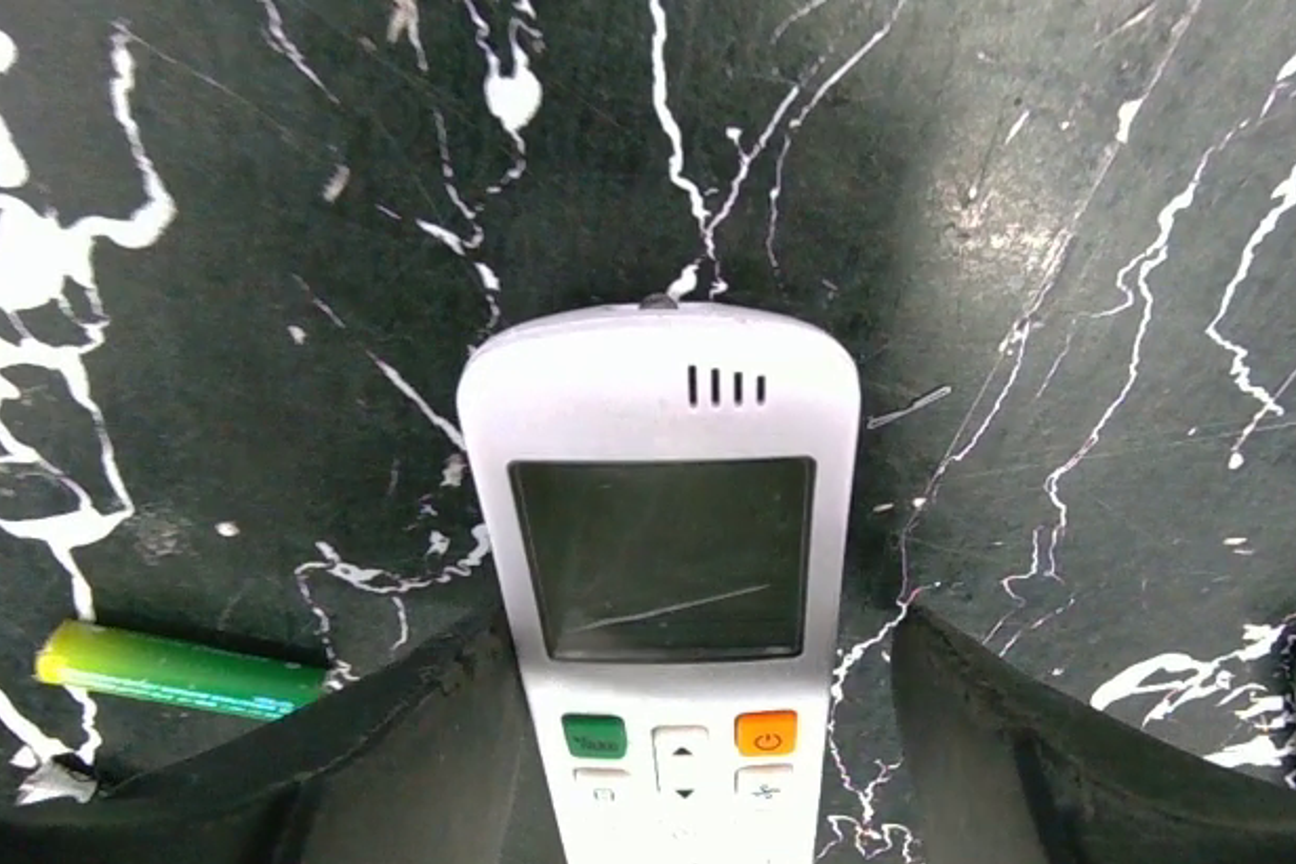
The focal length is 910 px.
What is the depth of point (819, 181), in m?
0.106
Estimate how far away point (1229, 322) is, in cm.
12.0
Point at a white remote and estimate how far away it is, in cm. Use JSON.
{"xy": [655, 419], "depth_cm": 10.4}
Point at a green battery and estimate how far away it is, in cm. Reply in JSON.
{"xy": [123, 663], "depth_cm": 14.6}
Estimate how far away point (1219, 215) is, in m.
0.111
